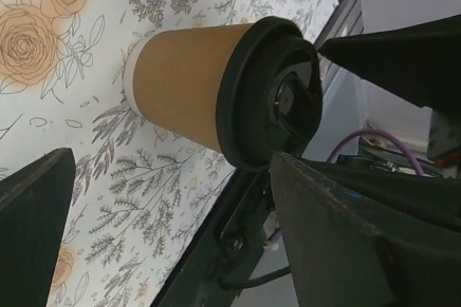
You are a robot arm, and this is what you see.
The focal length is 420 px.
| width (the cup at (233, 88)) | 7.8 centimeters |
| longest extent of the cup at (233, 88) | 12.1 centimeters |
| the black lid at (269, 106) to the cup at (233, 88) dist | 2.2 centimeters |
| estimated depth of the cup at (233, 88) | 21.0 centimeters |
